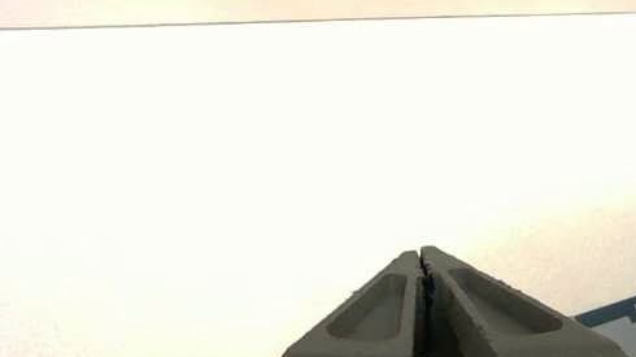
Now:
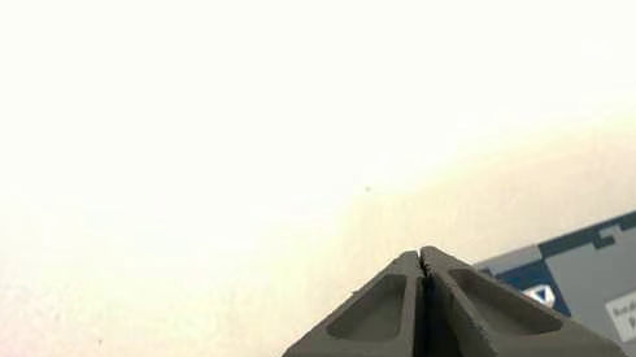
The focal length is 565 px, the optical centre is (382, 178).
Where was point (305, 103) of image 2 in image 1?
[350, 174]
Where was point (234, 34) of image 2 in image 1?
[285, 109]
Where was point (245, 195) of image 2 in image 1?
[293, 261]
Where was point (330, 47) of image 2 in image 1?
[373, 122]
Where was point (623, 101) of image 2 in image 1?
out of view
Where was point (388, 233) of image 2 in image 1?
hidden
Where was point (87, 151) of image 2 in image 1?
[148, 215]
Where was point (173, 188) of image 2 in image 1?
[225, 253]
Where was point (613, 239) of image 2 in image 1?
out of view
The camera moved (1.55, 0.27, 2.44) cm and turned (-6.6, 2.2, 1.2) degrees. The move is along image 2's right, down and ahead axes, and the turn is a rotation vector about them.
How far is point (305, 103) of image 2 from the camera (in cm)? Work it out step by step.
Match in image 1: (350, 174)
Lens distortion: small
With the camera's turn undone = (350, 174) rotated by (6.6, -2.2, -1.2) degrees = (327, 109)
Shift in x = 327 - 305 = 22 px
Pixels from centre = 327 - 382 = -55 px
Depth = (focal length * move right - pixels from centre * move ahead) / shift = (565 * 1.55 - (-55) * 2.44) / 22 = (875.75 - (-134.2)) / 22 = 1009.95 / 22 = 45.9 cm
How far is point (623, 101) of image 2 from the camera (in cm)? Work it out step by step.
Match in image 1: out of view, so can't triangulate
Depth ~ 52.9 cm
